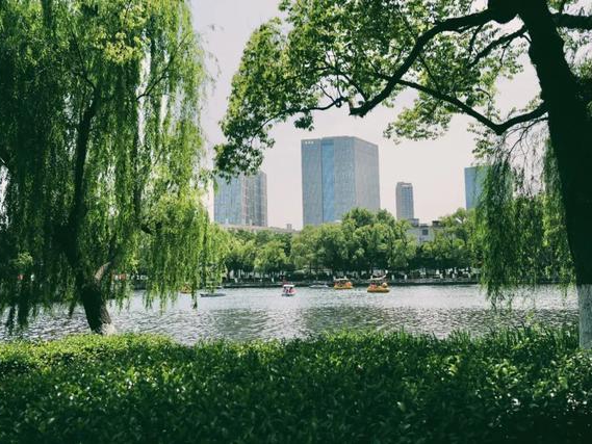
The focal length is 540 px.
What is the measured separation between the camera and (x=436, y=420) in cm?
459

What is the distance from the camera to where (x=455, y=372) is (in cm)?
561

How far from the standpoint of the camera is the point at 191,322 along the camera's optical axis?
39.4 m

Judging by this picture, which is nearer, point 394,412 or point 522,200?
point 394,412

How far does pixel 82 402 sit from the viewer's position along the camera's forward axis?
488 cm

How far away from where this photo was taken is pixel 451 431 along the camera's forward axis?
4.50 meters

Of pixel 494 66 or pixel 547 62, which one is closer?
pixel 547 62

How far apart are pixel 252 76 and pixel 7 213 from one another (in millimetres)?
6396

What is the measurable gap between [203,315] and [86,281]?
32796 mm

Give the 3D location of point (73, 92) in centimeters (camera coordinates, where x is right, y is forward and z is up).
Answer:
(-520, 1256, 304)

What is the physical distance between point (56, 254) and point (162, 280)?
2.84m

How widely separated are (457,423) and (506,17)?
7.36 meters

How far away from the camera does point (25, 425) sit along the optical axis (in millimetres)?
4449

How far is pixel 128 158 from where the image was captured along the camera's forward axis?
13.2m

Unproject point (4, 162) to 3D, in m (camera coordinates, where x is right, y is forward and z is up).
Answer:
(-6.79, 12.55, 1.38)

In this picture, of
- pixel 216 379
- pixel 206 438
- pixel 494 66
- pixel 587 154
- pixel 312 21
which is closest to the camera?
pixel 206 438

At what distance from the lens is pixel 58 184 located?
480 inches

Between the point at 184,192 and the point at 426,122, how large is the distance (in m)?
6.62

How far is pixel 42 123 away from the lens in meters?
11.8

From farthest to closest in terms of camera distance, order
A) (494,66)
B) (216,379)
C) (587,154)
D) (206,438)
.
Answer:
(494,66) → (587,154) → (216,379) → (206,438)

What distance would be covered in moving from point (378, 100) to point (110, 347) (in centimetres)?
696

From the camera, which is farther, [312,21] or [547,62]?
[312,21]

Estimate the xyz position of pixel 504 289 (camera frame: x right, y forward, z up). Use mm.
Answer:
(4697, 12061, -1526)
